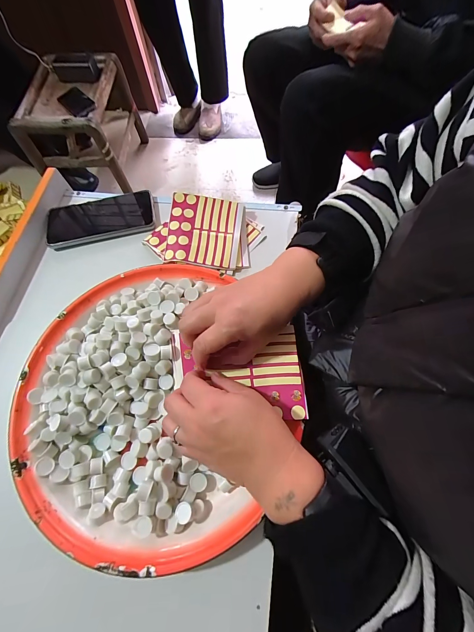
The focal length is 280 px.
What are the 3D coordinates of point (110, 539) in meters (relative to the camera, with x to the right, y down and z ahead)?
(-0.121, 0.214, 0.265)

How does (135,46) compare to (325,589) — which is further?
(135,46)

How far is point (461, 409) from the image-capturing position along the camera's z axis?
0.446 ft

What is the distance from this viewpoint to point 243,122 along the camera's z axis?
4.079 ft

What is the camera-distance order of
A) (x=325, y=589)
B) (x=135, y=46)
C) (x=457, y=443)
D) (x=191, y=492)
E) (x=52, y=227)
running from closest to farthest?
(x=457, y=443) < (x=325, y=589) < (x=191, y=492) < (x=52, y=227) < (x=135, y=46)

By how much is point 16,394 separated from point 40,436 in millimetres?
55

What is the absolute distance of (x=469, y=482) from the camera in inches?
4.92

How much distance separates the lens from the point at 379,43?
495 mm

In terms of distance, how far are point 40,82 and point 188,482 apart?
121.0 cm

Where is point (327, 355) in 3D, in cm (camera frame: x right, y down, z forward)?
(9.7, 4.2, 29.5)

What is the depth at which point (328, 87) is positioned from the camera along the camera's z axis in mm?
515

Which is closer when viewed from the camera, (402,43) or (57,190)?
(57,190)

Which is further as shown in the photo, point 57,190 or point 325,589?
point 57,190

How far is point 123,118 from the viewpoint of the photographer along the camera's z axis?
126.9 cm

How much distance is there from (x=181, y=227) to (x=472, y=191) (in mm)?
322

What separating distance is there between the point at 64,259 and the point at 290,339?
0.37 m

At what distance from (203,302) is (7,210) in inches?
46.74

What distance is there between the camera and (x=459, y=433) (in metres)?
0.13

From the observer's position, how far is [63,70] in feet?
2.85

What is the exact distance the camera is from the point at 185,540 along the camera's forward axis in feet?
0.86

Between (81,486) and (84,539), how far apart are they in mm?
45

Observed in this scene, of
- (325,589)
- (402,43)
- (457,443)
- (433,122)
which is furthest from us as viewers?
(402,43)

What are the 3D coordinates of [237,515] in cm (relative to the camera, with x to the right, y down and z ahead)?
(0.1, 19.2, 26.7)
